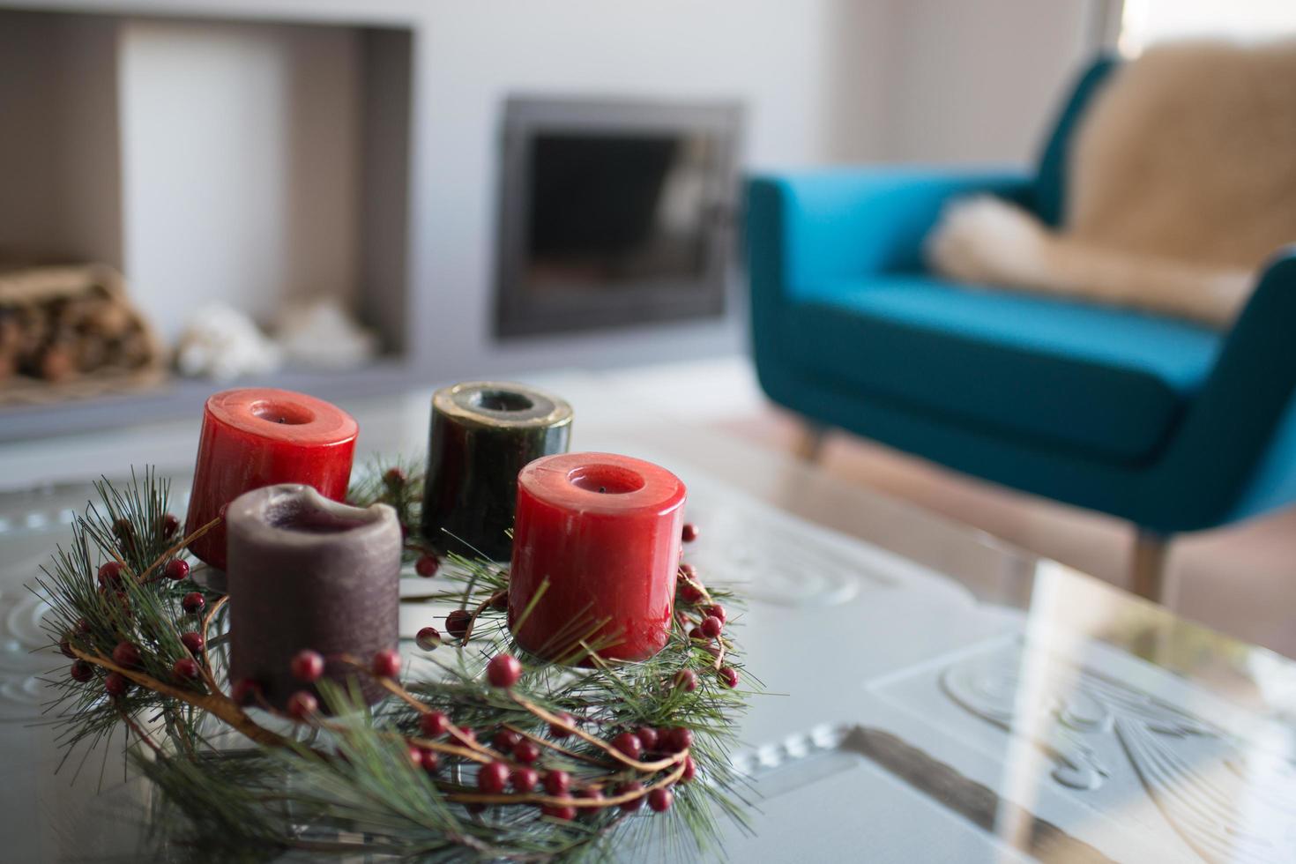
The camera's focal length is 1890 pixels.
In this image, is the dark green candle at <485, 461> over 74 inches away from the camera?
No.
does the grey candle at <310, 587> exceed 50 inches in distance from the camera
No.
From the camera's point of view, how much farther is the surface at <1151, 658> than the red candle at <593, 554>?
The surface at <1151, 658> is farther from the camera than the red candle at <593, 554> by 8.2 inches.
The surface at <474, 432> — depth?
The distance between the lens and the surface at <474, 432> is 33.6 inches.
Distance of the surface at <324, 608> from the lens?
The depth of the surface at <324, 608> is 27.7 inches.
